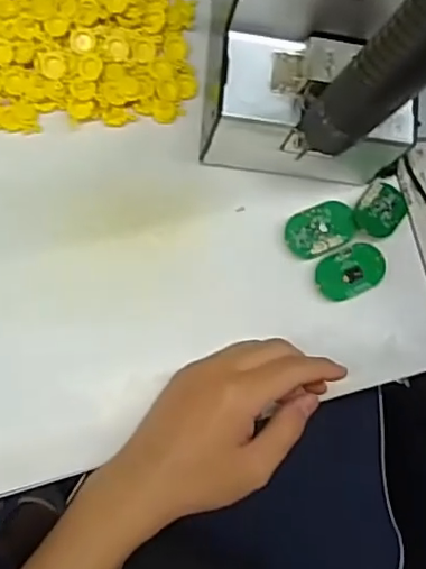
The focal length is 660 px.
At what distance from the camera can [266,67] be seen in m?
0.406

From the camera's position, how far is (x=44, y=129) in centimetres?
45.6

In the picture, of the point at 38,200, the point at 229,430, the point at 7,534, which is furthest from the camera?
the point at 7,534

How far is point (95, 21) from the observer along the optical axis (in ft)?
1.505

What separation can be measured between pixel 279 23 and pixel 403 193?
0.162 m

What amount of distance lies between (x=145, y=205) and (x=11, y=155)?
0.096 meters

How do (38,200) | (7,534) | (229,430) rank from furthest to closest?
(7,534) > (38,200) > (229,430)

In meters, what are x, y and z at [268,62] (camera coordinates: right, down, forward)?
(0.033, -0.133, 0.407)

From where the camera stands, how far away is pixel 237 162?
46.6cm

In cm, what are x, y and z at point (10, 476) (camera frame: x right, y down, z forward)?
(-13.1, 12.4, 41.2)

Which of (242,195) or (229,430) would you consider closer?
(229,430)

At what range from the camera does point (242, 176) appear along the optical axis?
472 millimetres

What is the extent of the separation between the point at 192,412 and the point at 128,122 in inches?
8.30

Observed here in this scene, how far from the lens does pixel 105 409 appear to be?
42.6 centimetres

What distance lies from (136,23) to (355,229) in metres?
0.209

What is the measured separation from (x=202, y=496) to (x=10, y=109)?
28.4cm

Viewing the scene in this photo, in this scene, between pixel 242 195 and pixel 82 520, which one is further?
pixel 242 195

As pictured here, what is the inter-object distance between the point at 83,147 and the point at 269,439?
0.234 metres

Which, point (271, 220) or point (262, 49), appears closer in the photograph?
point (262, 49)

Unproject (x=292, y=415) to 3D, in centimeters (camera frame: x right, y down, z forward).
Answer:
(4.9, 8.2, 40.4)

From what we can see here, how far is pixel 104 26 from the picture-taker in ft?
1.511

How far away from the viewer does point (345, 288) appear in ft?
1.528

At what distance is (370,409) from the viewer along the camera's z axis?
0.616m
